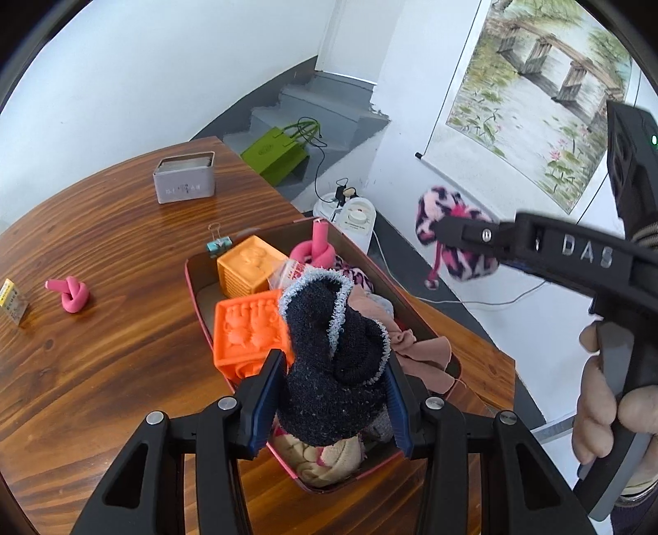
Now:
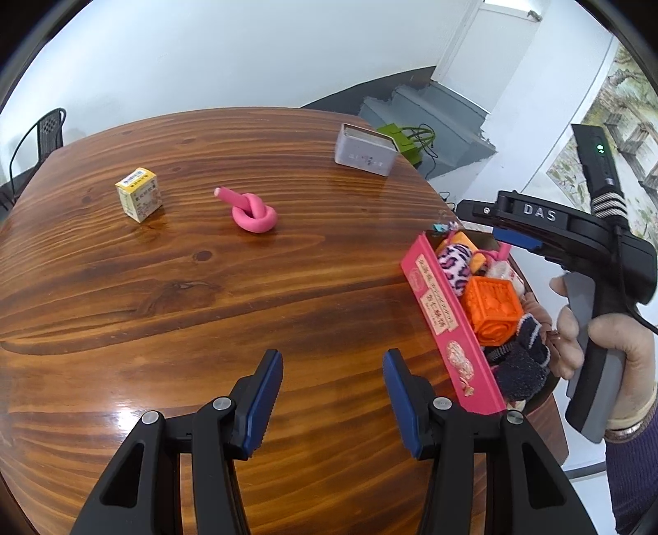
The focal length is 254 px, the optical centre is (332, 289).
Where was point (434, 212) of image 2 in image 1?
[266, 214]
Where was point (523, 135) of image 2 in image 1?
[414, 94]
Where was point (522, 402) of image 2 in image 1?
[348, 460]
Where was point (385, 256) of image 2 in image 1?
[183, 295]
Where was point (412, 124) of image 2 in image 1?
[301, 120]
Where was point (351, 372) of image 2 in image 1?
hidden
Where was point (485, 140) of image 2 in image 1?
[377, 112]
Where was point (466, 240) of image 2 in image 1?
[261, 244]
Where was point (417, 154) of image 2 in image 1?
[302, 150]
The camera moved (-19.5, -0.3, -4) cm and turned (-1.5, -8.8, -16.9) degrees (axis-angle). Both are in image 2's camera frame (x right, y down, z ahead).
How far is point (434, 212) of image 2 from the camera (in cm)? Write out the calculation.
In image 1: (266, 214)
Lens distortion: too large to triangulate
Depth by eye ≈ 42.5 cm
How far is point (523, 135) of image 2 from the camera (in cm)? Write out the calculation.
In image 1: (414, 94)
Lens distortion: too large to triangulate
Depth by eye ≈ 84.1 cm
